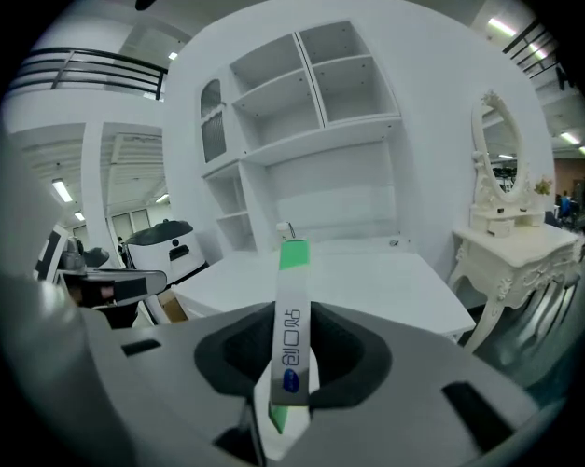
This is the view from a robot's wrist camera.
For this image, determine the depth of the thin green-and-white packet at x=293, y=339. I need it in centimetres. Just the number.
8.2
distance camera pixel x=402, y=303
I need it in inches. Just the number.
10.3
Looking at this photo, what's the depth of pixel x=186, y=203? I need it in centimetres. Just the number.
127.6
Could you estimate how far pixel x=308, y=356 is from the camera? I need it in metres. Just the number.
0.075
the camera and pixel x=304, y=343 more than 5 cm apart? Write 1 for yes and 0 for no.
1
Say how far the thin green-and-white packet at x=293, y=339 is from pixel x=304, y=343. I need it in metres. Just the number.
0.008
